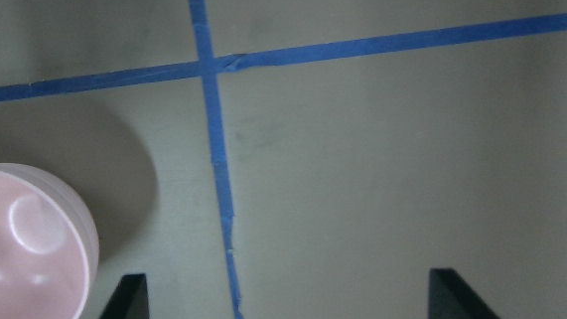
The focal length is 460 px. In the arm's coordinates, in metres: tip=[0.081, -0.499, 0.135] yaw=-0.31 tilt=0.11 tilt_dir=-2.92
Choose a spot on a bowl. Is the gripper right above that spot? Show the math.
Bowl: pixel (16, 242)
Going straight down, the gripper lands at: (292, 169)
Offset right in the picture ≈ -0.190 m
Offset up in the picture ≈ -0.052 m
Picture right, in the arm's axes = (cos(yaw), sin(yaw)) = (cos(-0.31), sin(-0.31)) = (0.952, -0.305)
Picture up, in the arm's axes = (-sin(yaw), cos(yaw)) = (0.305, 0.952)
Move = offset right · picture right + offset up · picture up = -0.190 · (0.952, -0.305) + (-0.052) · (0.305, 0.952) = (-0.197, 0.008) m
Goal = tip + move = (0.081, -0.499) + (-0.197, 0.008) = (-0.116, -0.491) m
Length of the move = √((-0.197)² + 0.008²) = 0.197 m
Lined up (within 0.02 m)? 0.197 ≥ 0.02, so no
